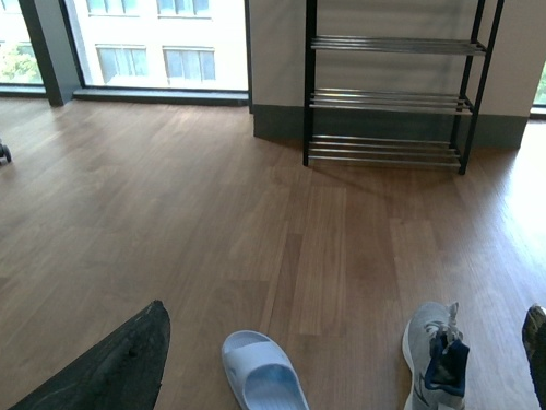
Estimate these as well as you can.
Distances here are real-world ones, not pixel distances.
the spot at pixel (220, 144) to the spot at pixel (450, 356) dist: 45.8 in
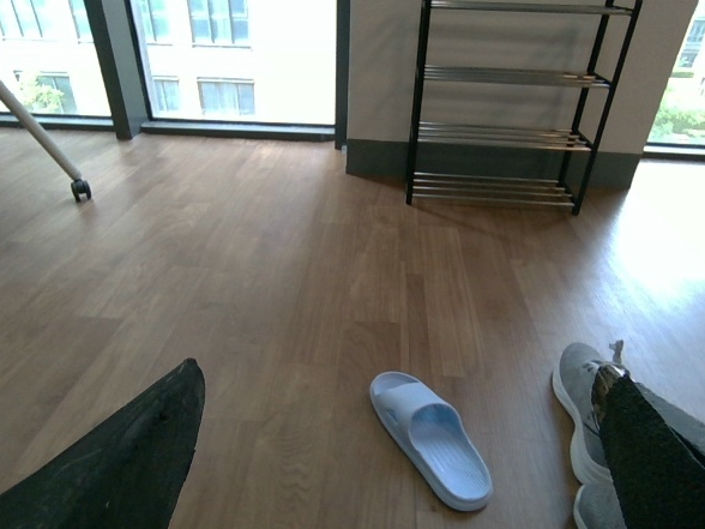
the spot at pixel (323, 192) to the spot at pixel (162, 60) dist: 41.8 in
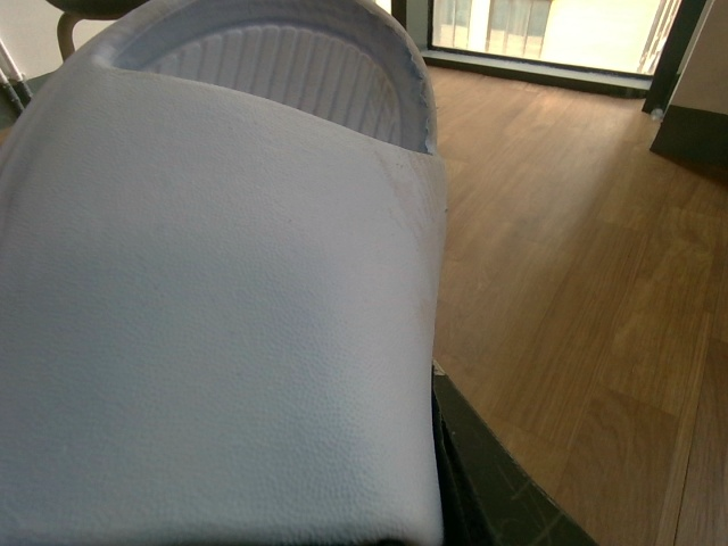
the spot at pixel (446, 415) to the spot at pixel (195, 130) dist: 2.3 in
